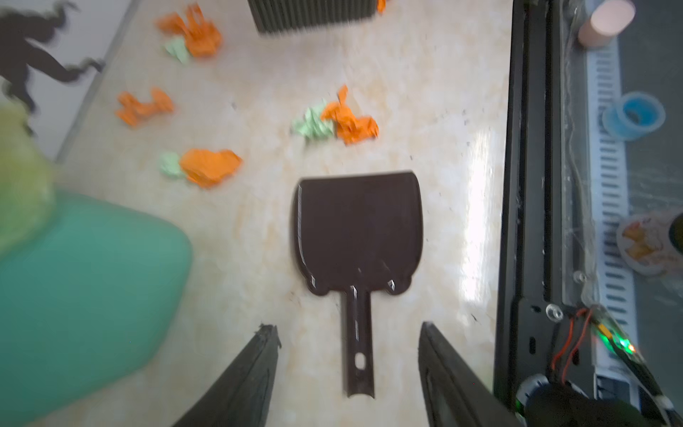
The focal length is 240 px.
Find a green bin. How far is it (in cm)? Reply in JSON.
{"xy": [74, 277], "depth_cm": 18.4}
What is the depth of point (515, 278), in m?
0.283
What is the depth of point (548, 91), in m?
0.329
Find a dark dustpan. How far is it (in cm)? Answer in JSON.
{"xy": [358, 228], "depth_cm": 31.2}
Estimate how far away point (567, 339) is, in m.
0.248
